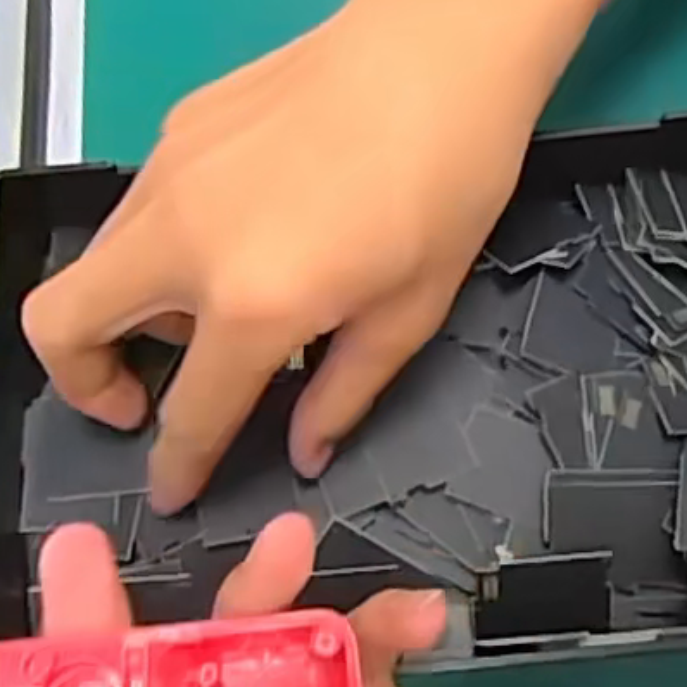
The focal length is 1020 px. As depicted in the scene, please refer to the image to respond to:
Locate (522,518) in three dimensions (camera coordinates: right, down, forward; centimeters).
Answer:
(5.5, 5.2, 31.1)

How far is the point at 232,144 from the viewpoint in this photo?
0.837ft

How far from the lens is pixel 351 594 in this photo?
310mm

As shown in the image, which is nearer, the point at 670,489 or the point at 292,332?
the point at 292,332

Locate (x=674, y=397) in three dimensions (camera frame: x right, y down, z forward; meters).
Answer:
(0.104, 0.016, 0.316)

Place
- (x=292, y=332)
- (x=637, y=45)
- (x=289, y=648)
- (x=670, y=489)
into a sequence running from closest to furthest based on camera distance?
1. (x=289, y=648)
2. (x=292, y=332)
3. (x=670, y=489)
4. (x=637, y=45)

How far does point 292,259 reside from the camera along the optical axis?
0.241 m

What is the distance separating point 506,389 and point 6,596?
0.545 ft

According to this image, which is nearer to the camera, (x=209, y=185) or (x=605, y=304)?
(x=209, y=185)

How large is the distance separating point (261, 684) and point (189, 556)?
0.106 m

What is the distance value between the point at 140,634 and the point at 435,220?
117 mm

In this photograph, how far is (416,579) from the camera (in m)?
0.313

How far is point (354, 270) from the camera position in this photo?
24.5cm

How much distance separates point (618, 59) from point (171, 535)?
0.784 ft

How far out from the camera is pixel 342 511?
0.313 metres

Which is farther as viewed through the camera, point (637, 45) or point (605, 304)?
point (637, 45)

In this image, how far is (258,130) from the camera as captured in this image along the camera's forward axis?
0.832 ft

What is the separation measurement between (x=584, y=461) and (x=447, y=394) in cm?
4.8

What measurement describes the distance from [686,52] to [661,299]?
0.372 ft

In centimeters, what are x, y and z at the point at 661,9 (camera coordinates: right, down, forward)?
(12.2, -12.8, 37.6)

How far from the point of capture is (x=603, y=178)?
13.83 inches

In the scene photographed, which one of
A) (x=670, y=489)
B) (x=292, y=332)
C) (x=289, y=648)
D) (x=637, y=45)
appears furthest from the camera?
(x=637, y=45)

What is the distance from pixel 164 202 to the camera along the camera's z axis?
0.254 meters
